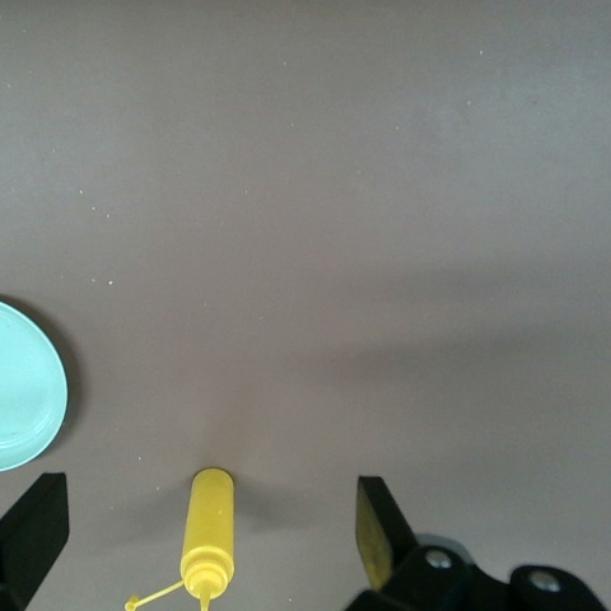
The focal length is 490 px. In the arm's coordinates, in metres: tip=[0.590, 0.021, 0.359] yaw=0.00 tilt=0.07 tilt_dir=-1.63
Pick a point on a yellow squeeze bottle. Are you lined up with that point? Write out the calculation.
Yellow squeeze bottle: at (205, 567)
Where the gripper would land: (237, 301)
Error right in the image ~ -0.028 m
Error up in the image ~ -0.197 m
Image right, in the arm's axes = (cos(yaw), sin(yaw)) = (cos(0.00), sin(0.00)) = (1.000, 0.000)
Image up, in the arm's axes = (-sin(yaw), cos(yaw)) = (0.000, 1.000)
Move = error right * image right + error up * image up = -0.028 * (1.000, 0.000) + (-0.197) * (0.000, 1.000) = (-0.028, -0.197) m
New position = tip + move = (0.590, 0.021) + (-0.028, -0.197) = (0.562, -0.176) m
Distance to move = sqrt((-0.028)**2 + (-0.197)**2) = 0.199 m
Lined up (within 0.02 m)? 0.199 >= 0.02, so no
